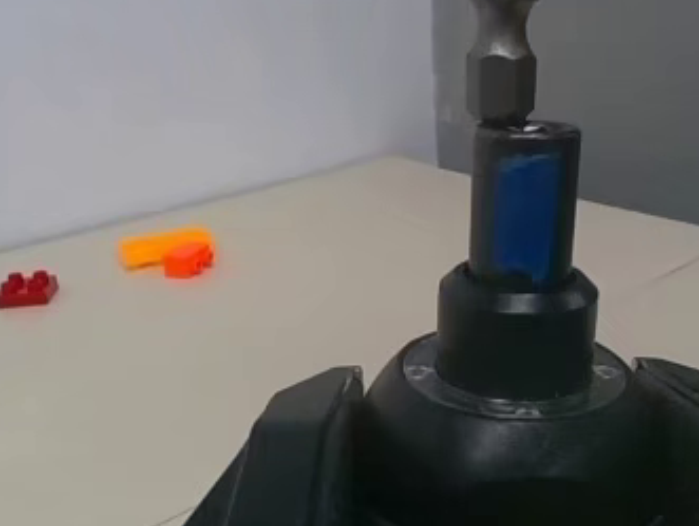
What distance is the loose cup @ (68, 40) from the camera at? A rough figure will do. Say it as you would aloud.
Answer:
not in view
Tell me how far into the scene pixel (657, 336) sits, measured from the camera. A rough figure will do. Say it as you would aloud.
Answer:
forty-four centimetres
More than 10 centimetres between the camera and the electric screwdriver @ (509, 503)?
Answer:
no
